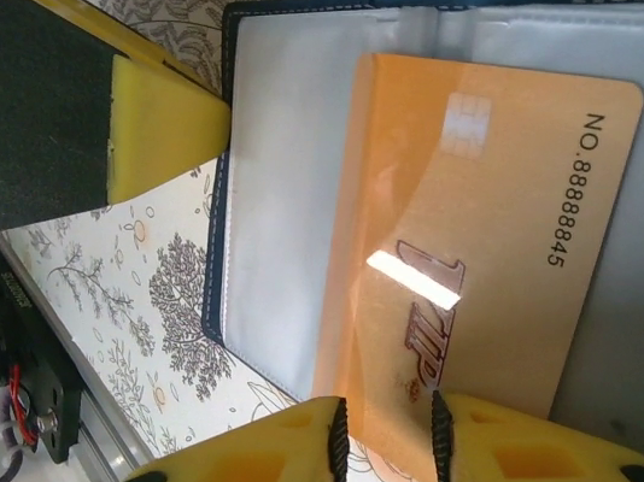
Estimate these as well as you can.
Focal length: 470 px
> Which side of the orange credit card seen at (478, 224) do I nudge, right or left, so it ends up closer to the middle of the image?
right
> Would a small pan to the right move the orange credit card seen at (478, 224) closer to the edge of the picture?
no
